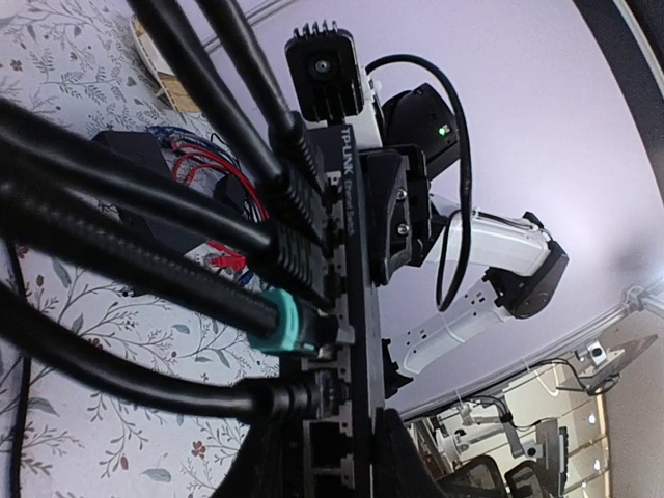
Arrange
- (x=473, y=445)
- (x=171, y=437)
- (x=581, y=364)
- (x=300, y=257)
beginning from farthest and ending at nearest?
(x=473, y=445) > (x=581, y=364) > (x=171, y=437) > (x=300, y=257)

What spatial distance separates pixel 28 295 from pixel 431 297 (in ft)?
2.411

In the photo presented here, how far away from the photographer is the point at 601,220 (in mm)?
679

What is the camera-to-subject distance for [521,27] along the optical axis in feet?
2.111

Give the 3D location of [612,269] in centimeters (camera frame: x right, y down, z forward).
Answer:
(71.0, 6.3, 68.8)

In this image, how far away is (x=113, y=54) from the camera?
0.408 metres

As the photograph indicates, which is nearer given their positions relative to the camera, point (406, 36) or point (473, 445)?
point (406, 36)

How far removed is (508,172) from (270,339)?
2.569 feet

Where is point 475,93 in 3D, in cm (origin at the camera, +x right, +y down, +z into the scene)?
(32.5, -33.2, 68.9)

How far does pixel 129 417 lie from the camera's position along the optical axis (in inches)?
8.79

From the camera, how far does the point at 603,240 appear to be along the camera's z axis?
0.684m

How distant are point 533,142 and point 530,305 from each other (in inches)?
17.55

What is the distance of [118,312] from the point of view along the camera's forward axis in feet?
0.879

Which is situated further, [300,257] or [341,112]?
[341,112]

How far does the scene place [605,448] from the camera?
326.1cm

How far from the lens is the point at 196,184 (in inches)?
19.86

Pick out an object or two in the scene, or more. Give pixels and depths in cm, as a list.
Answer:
- teal-booted plug [292,325]: 6.3 cm
